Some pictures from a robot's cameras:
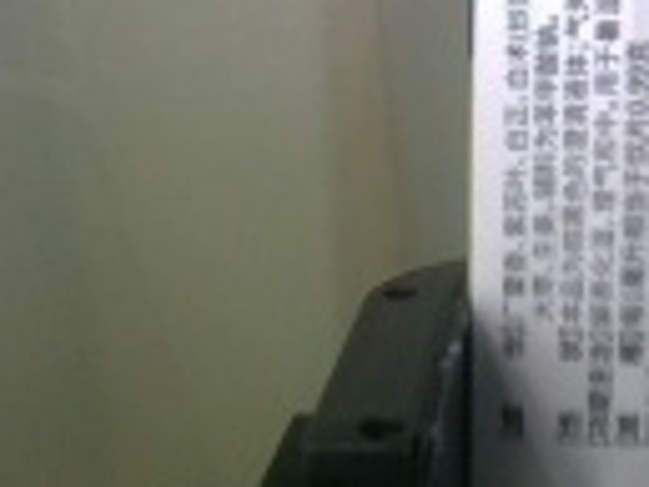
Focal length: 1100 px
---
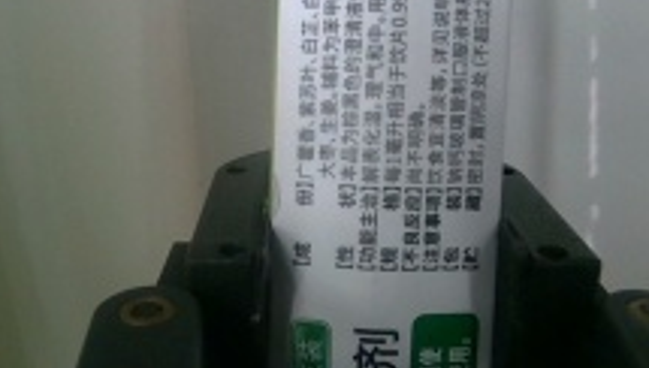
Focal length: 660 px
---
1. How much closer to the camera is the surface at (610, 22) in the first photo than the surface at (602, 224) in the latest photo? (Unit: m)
0.13 m
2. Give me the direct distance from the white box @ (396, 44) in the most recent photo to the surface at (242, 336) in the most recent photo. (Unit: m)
0.04 m
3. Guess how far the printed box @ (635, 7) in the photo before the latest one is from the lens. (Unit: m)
0.08 m
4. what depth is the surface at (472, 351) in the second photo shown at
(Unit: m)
0.09 m
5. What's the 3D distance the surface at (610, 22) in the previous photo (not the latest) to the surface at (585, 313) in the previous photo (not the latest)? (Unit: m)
0.02 m
